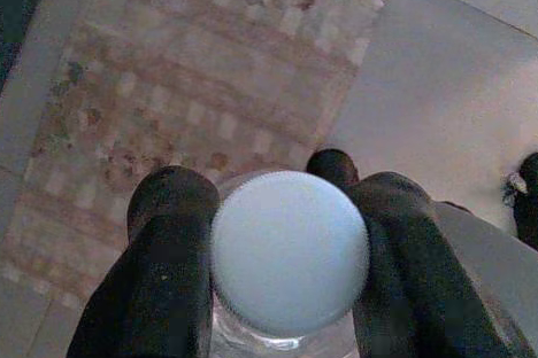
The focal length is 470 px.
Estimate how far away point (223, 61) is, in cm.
64.7
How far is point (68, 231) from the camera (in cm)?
70.4
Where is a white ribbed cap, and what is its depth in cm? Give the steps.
Location: (290, 234)
Edges: (290, 171), (290, 336)
Apparent size = 336 − 171 = 165 px
Actual size ≈ 2.8 cm
Distance from the camera = focal length × actual size / apparent size = 470 × 2.8 / 165 = 8.0 cm
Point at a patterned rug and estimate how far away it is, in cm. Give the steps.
Location: (213, 56)
Edges: (59, 68), (306, 160)
Apparent size = √((306 − 59)² + (160 − 68)²) = 264 px
Actual size ≈ 37.4 cm
Distance from the camera = focal length × actual size / apparent size = 470 × 37.4 / 264 = 66.6 cm
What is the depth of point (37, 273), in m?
0.719
